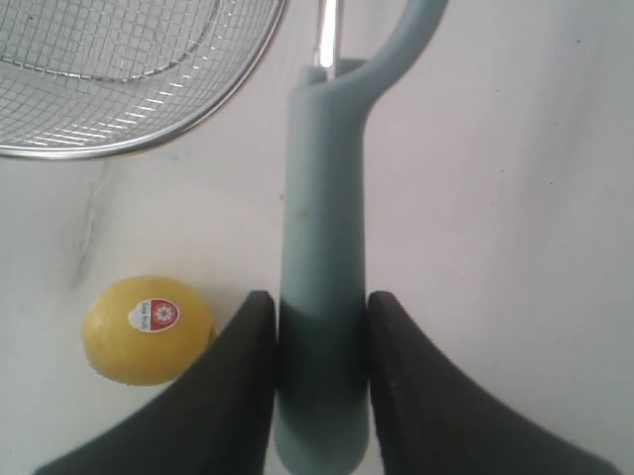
> Work out how far the point at x=431, y=256 is from the camera's viewpoint.
(A) 5.0 cm
(B) 8.8 cm
(C) 27.8 cm
(D) 15.7 cm
(C) 27.8 cm
> Work out how far the point at x=346, y=254 is from the camera's viewpoint.
(A) 6.7 cm
(B) 11.3 cm
(B) 11.3 cm
> Work out how far the point at x=94, y=213 is from the camera's viewpoint.
(A) 13.6 cm
(B) 28.7 cm
(C) 6.4 cm
(D) 60.6 cm
(B) 28.7 cm
